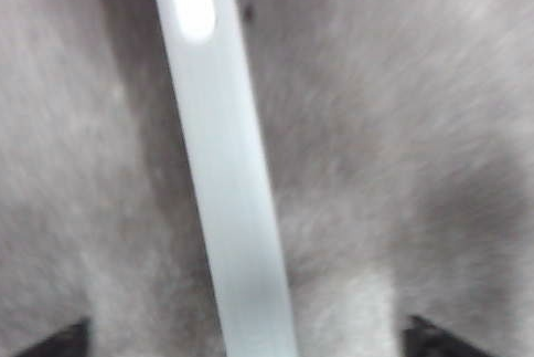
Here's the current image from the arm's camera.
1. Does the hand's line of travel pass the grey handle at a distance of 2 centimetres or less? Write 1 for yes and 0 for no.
0
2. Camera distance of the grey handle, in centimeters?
12.7 centimetres
